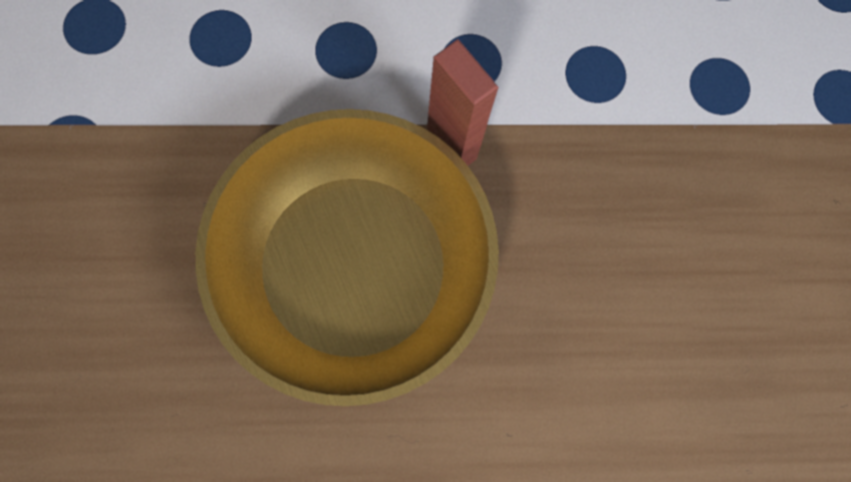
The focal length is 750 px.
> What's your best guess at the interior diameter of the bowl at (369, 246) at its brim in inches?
4.2 in
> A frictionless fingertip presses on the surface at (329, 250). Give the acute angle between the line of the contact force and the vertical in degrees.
0°
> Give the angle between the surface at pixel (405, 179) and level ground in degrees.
49°
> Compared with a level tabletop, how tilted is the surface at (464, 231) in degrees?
57°
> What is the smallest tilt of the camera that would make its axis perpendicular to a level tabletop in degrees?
12°
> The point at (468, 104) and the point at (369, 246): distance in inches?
3.3 in
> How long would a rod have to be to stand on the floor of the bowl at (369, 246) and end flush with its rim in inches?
1.2 in
